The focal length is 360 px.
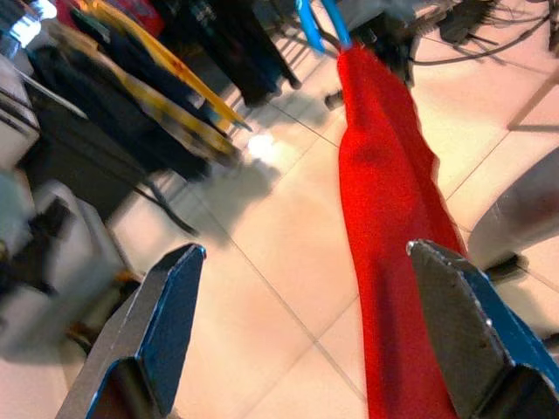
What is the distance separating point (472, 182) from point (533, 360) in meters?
1.077

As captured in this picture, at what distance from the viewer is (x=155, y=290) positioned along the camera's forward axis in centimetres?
8.0

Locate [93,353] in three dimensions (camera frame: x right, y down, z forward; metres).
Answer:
(-0.037, 0.028, 0.068)

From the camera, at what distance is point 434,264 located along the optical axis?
0.095m

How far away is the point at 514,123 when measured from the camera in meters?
1.019

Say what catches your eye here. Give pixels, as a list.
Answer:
- red garment [383,209]

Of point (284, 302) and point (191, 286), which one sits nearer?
point (191, 286)

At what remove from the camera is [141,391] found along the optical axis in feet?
0.227

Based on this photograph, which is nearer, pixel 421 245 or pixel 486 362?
pixel 486 362

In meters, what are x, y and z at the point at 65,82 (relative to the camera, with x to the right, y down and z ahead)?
(-0.582, -0.341, 0.945)

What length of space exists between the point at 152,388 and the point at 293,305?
1.029 metres

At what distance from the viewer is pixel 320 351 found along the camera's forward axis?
98.0 centimetres

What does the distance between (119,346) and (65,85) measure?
110.0 cm

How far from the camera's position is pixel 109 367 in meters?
0.065

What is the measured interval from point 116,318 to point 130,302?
0.57 inches

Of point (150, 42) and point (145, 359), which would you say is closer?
point (145, 359)

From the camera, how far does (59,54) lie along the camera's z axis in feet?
2.973

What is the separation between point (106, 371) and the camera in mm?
65
